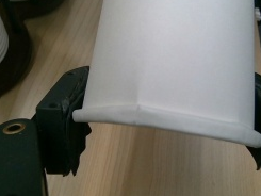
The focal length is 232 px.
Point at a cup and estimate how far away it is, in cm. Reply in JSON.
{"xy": [175, 43], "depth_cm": 6.8}
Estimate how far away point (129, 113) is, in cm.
6.3
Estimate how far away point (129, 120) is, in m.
0.063
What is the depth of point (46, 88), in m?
0.202
